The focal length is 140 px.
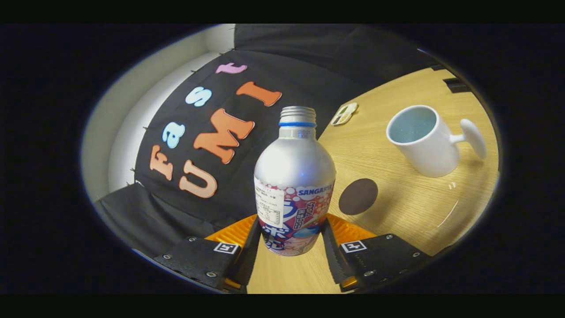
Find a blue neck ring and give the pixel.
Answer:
[296,124]

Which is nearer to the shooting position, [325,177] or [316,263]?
[325,177]

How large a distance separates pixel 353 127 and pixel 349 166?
0.157 metres

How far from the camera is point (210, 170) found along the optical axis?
76.9 centimetres

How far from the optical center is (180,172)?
75.7 cm

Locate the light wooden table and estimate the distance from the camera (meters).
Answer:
(397, 211), 0.126 meters

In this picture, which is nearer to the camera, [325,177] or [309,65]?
[325,177]

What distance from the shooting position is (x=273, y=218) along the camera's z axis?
10.7 cm

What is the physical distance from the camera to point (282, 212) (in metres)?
0.101

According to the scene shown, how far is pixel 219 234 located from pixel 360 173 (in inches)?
9.66

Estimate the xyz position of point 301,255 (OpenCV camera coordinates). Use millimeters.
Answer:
(30, 203, 227)

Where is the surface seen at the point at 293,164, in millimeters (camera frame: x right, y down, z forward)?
(5, 0, 93)

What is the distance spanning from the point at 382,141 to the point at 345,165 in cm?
10.6

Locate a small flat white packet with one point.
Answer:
(345, 113)

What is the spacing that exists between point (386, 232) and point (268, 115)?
750mm

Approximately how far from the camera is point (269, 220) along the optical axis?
11.0 cm

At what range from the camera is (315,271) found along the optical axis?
16.5 centimetres

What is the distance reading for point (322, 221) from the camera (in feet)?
0.392

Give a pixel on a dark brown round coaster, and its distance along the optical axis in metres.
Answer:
(358, 196), 0.212 metres

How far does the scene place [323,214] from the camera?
0.113 meters

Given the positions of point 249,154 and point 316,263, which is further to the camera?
point 249,154

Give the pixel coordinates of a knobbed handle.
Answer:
(473, 138)
